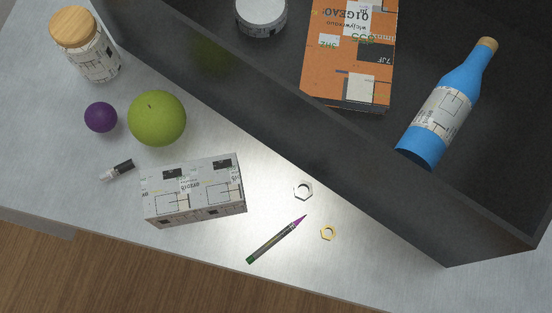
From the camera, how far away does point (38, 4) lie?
0.739m

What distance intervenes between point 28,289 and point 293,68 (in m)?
1.027

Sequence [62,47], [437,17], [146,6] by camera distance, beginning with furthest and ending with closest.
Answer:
[437,17] → [62,47] → [146,6]

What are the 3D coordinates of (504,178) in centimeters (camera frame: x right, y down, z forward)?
(30.1, 3.0, 58.9)

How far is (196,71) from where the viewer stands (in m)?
0.578

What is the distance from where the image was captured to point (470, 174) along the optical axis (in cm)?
64.6

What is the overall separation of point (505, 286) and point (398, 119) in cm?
27.1

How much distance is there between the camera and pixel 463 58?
705 millimetres

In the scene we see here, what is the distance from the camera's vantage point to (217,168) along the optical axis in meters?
0.568

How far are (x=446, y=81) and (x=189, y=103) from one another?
1.245 feet

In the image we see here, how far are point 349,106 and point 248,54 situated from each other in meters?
0.181

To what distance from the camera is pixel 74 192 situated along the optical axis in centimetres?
64.0

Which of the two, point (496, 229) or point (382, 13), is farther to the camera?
point (382, 13)

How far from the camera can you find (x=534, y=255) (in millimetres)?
613

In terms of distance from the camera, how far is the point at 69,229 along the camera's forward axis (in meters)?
1.247

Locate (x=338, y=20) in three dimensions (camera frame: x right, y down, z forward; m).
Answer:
(0.098, -0.211, 0.695)

